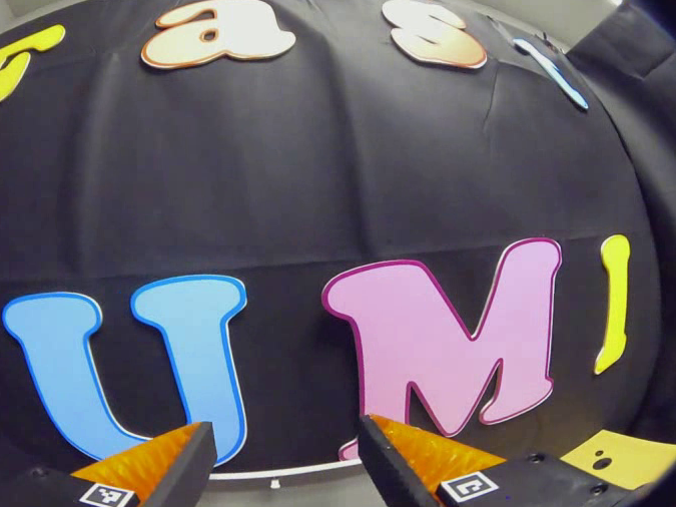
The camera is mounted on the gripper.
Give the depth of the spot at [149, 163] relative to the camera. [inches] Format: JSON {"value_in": 11.9}
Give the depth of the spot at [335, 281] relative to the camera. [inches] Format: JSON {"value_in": 13.2}
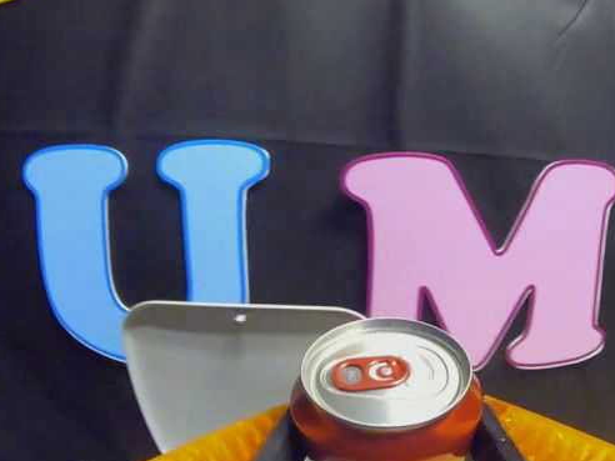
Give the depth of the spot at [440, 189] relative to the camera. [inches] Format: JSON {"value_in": 16.0}
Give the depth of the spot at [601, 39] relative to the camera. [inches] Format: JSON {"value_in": 14.5}
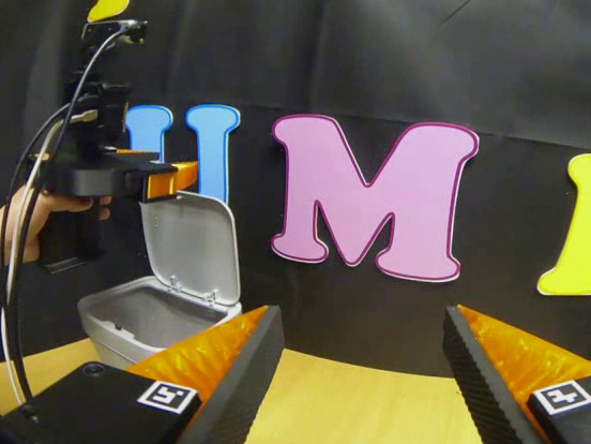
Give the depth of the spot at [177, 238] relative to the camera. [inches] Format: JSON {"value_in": 19.1}
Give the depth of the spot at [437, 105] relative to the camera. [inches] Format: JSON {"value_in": 16.4}
